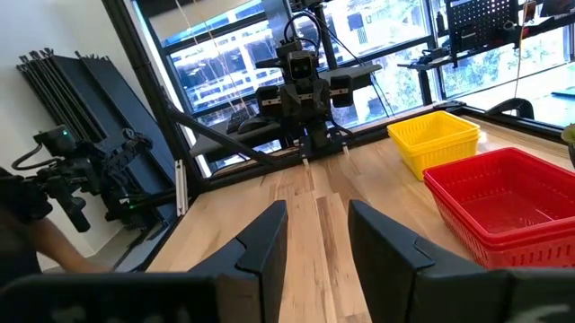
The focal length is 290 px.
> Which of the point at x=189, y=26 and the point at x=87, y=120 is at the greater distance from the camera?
point at x=189, y=26
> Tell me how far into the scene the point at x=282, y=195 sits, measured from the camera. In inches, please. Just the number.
24.4
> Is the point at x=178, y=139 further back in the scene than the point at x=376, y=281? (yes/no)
yes
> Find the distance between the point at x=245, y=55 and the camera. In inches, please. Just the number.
117.6
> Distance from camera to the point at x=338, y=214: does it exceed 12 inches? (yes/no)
yes
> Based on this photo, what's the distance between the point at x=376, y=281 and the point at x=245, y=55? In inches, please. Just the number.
124.3
